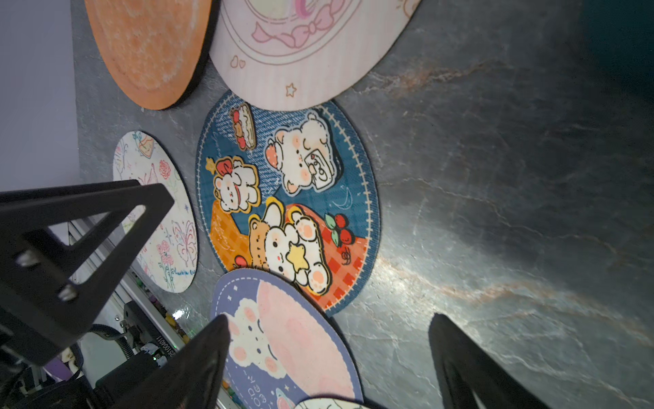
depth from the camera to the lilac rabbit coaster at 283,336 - 20 centimeters
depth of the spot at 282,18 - 14 centimeters
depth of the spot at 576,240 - 10 centimeters
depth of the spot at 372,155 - 13 centimeters
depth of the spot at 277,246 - 19 centimeters
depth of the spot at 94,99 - 29 centimeters
